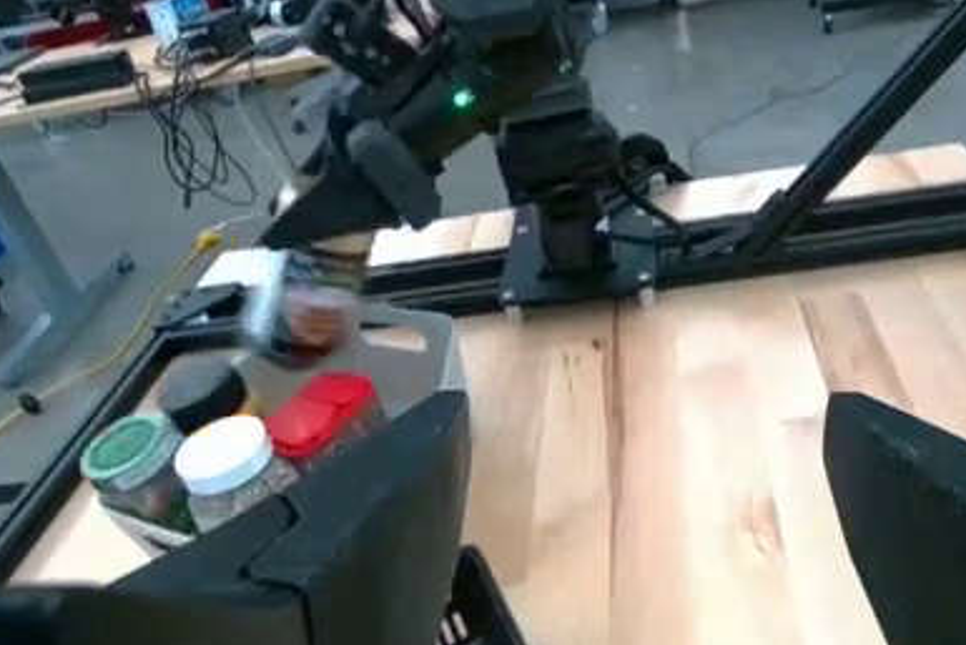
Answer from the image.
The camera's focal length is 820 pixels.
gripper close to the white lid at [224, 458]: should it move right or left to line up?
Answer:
left
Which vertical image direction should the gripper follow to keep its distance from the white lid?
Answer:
up
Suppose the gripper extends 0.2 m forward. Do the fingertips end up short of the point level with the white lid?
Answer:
yes
